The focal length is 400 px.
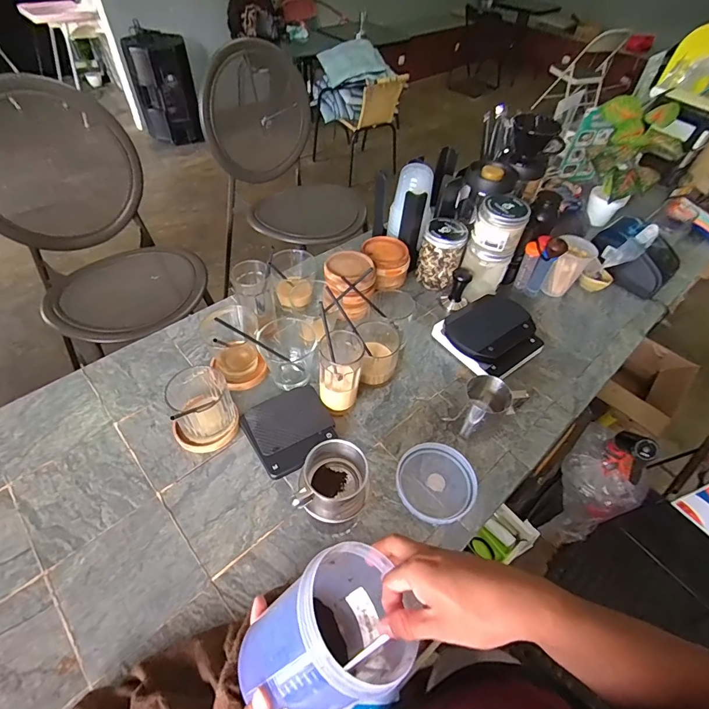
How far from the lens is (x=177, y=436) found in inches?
24.54

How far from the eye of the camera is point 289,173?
165.5 centimetres

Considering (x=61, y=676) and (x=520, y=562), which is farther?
(x=520, y=562)

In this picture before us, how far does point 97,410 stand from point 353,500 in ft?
1.526

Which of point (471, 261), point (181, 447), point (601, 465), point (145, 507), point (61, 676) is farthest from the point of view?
point (601, 465)

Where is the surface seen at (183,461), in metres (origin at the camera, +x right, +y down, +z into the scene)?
(-0.261, 0.163, 0.608)

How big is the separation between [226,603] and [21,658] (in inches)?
8.89

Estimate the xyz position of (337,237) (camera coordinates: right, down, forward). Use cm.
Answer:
(-6.7, -47.1, 160.5)

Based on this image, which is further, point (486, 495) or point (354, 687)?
point (486, 495)

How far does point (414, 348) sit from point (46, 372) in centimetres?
185.8

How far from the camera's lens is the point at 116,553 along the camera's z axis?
522mm

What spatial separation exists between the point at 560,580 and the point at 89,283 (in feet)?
6.030

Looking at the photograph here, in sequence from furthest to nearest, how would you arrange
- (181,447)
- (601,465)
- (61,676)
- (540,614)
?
(601,465) → (181,447) → (61,676) → (540,614)

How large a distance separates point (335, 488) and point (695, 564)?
1.851 m

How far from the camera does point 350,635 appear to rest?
1.418ft

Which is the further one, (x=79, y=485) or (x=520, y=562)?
(x=520, y=562)

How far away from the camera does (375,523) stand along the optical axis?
56.5 cm

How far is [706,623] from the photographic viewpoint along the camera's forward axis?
1463 mm

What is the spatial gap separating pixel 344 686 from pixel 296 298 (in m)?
0.613

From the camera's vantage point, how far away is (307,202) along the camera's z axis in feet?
5.691

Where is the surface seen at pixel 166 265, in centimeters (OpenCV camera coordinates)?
(-57.3, -27.3, 121.4)

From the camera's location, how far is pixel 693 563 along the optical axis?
157.1 cm

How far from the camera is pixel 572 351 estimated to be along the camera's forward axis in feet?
2.639
